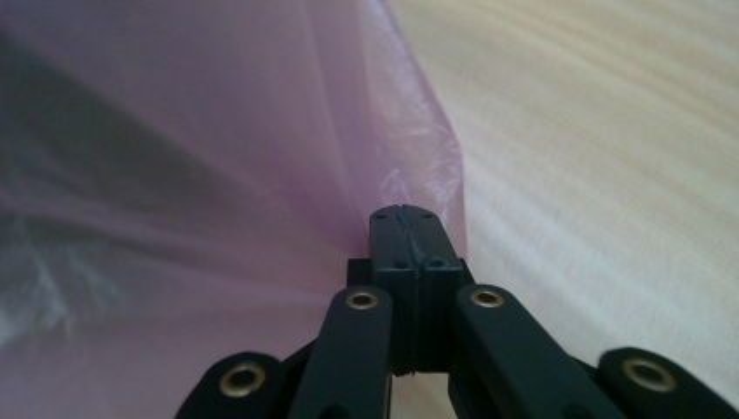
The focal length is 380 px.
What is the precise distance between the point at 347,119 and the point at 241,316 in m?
0.095

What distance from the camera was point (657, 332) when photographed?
0.393 feet

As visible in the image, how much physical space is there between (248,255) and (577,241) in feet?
0.403

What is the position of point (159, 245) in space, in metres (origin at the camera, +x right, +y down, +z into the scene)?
(-0.086, 0.014, 0.156)

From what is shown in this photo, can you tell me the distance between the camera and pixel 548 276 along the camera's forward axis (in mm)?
132

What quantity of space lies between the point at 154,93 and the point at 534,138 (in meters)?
0.182

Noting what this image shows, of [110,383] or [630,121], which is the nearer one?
[110,383]

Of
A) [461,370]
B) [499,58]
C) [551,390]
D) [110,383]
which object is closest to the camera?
[551,390]

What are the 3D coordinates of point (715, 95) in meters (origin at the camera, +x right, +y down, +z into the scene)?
(0.143, -0.047, 0.154)

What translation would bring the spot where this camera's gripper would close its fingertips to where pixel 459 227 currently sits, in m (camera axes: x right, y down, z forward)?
(0.025, -0.002, 0.031)

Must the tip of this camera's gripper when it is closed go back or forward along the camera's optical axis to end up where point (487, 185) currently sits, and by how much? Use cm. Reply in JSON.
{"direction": "forward", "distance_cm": 3.8}

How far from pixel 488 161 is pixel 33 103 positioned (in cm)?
22.2

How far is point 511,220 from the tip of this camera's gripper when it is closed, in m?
0.054

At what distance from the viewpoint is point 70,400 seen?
0.395 feet

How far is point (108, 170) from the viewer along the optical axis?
0.174 meters

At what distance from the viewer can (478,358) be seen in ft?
0.200

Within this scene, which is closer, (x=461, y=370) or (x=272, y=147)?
(x=461, y=370)

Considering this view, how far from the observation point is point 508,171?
152 millimetres

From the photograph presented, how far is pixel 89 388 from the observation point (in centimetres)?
12.2

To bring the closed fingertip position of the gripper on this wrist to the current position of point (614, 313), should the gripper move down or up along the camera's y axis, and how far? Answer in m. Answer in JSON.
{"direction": "down", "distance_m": 0.026}

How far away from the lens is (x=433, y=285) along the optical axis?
8.0 cm

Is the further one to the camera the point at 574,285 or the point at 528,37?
the point at 528,37

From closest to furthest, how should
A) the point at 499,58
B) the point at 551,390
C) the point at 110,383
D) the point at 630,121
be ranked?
the point at 551,390 → the point at 110,383 → the point at 630,121 → the point at 499,58

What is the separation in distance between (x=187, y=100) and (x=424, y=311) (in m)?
0.166

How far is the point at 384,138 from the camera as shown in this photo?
165 millimetres

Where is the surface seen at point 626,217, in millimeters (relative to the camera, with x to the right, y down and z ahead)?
(95, 2, 137)

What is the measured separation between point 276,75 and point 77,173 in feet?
0.338
